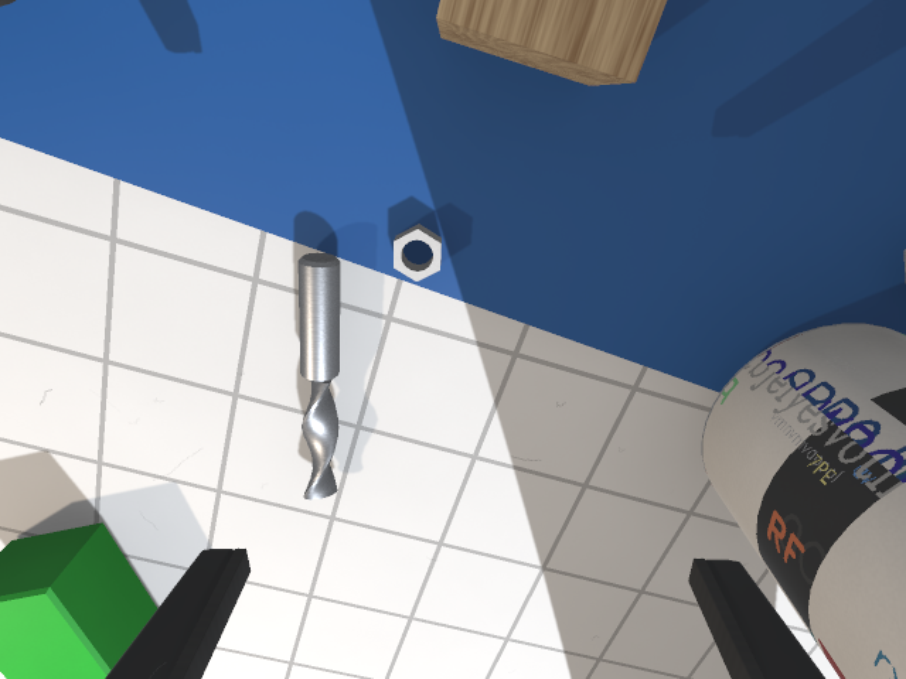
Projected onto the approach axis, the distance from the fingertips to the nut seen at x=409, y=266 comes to 7.4 cm.
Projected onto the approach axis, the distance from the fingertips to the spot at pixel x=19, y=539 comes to 7.4 cm.
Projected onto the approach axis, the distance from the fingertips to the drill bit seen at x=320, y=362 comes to 6.7 cm.
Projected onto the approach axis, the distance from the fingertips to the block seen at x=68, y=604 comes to 4.9 cm.
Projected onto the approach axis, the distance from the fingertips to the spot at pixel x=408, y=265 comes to 7.5 cm.
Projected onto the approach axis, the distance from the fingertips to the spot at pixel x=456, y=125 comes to 7.9 cm.
